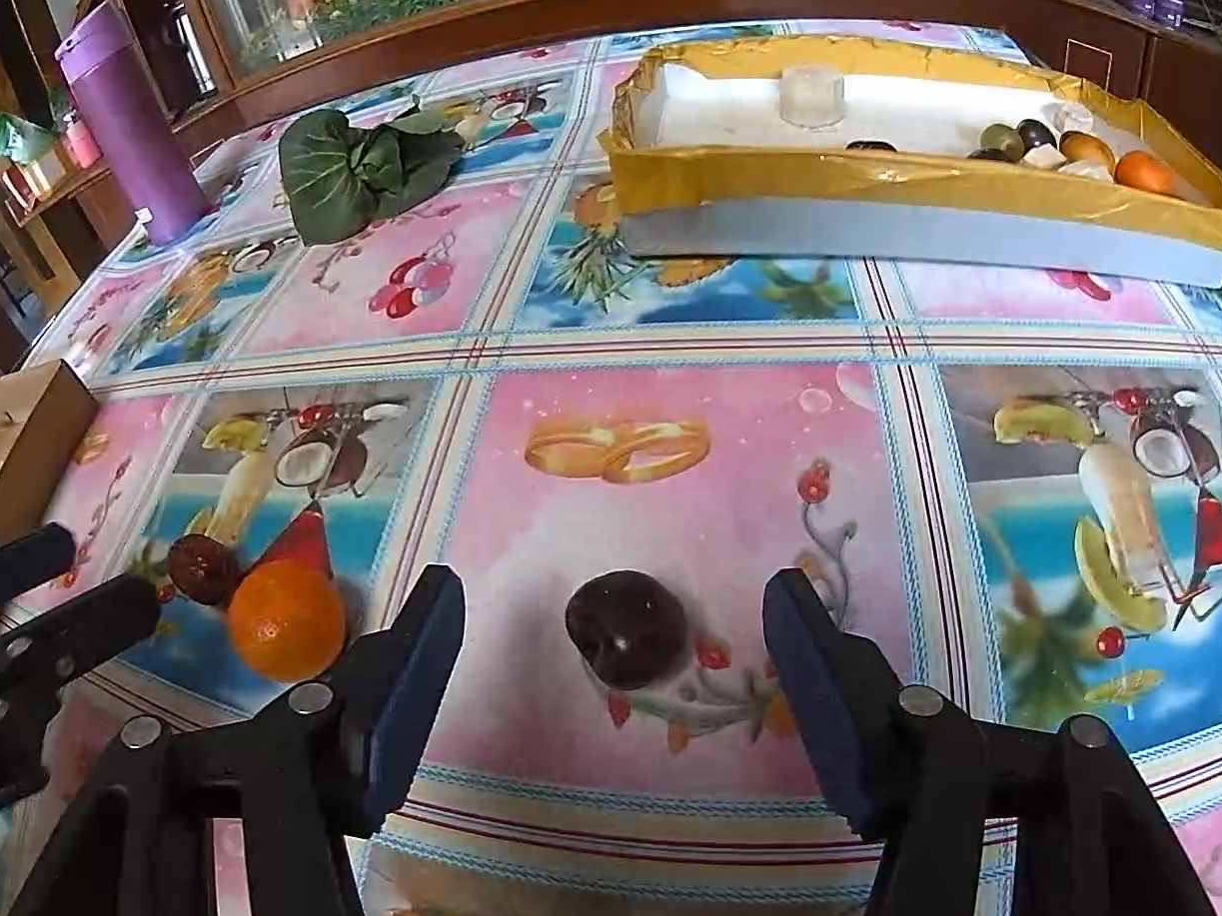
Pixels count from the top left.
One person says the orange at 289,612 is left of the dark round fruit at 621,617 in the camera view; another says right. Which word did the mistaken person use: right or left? right
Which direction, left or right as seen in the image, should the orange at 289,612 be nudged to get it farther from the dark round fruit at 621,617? left
